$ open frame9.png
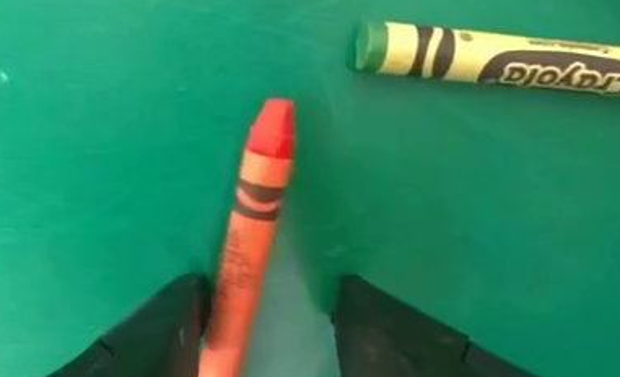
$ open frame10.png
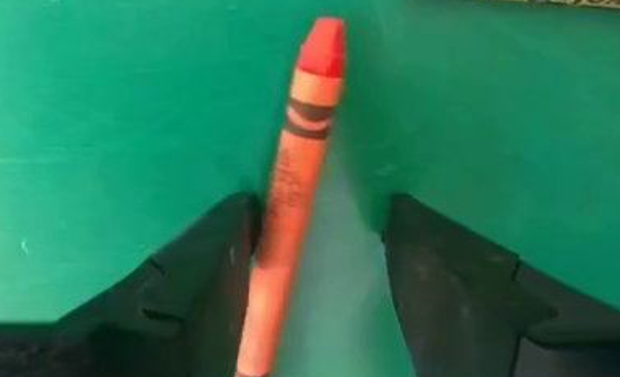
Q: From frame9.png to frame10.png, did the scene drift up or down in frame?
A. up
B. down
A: A
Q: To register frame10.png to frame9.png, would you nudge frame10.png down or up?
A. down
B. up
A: A
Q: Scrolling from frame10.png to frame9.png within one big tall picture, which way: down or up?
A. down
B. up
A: B
